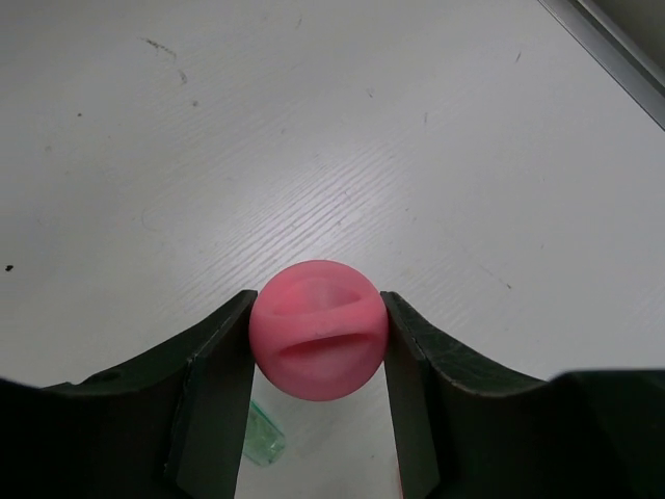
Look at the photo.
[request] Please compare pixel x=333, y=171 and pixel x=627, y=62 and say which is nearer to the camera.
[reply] Pixel x=333, y=171.
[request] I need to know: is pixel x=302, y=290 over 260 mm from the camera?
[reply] No.
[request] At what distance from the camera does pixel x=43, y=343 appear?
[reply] 221 mm.
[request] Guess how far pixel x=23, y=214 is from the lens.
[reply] 236 mm.
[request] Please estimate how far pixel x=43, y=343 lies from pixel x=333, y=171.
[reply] 194 mm.
